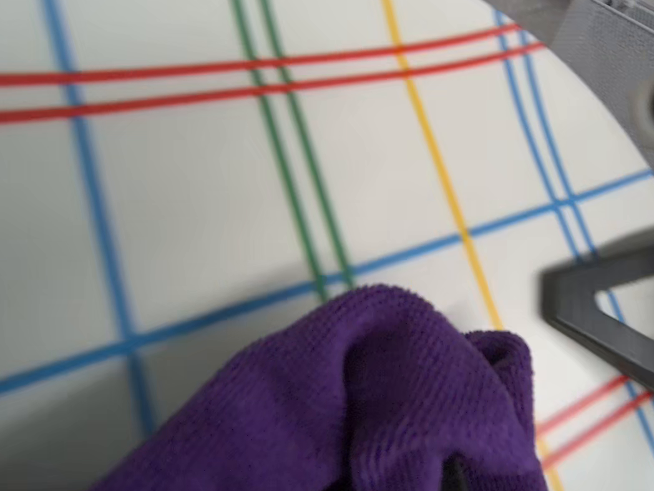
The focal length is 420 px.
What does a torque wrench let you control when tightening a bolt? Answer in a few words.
How much twisting force is applied

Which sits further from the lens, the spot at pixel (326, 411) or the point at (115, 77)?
The point at (115, 77), I'd say.

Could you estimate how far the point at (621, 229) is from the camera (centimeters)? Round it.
The point at (621, 229) sits about 13 centimeters away.

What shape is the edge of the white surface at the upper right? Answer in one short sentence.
It is curved, like part of a circle.

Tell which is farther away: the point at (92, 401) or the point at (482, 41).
Farther: the point at (482, 41)

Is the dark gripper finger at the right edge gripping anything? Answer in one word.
No

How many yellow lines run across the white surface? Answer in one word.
One

